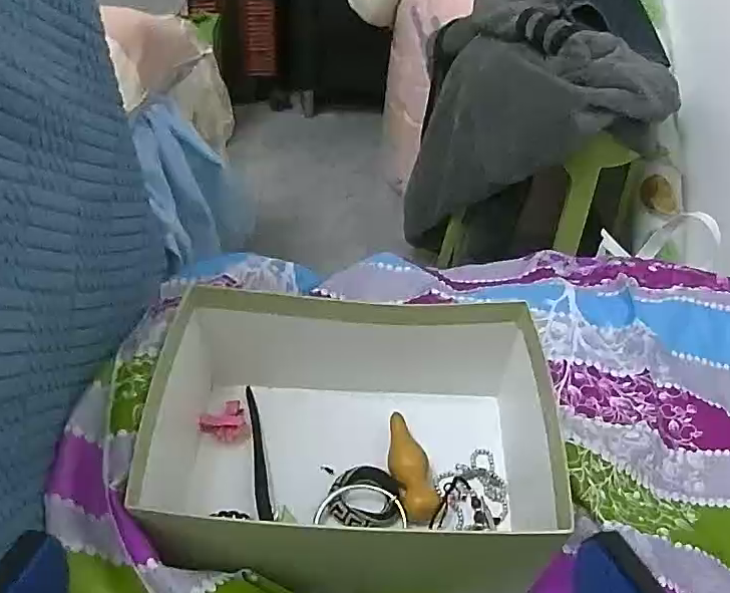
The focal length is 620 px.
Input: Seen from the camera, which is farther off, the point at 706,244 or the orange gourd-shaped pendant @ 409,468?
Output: The point at 706,244.
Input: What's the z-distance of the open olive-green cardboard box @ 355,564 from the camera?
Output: 12.6 inches.
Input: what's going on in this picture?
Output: an open box with a few trinkets and bits of jewellery sits on a colourful patterned cloth, with a draped grey cloth and some floor behind it.
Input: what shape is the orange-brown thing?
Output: it's shaped like a gourd, with a rounded bottom and a narrower top.
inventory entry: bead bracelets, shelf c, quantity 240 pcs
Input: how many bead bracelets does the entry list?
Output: 240 pcs
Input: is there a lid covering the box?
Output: no, the box is open and you can see right into it.
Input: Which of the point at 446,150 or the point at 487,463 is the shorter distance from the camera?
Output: The point at 487,463.
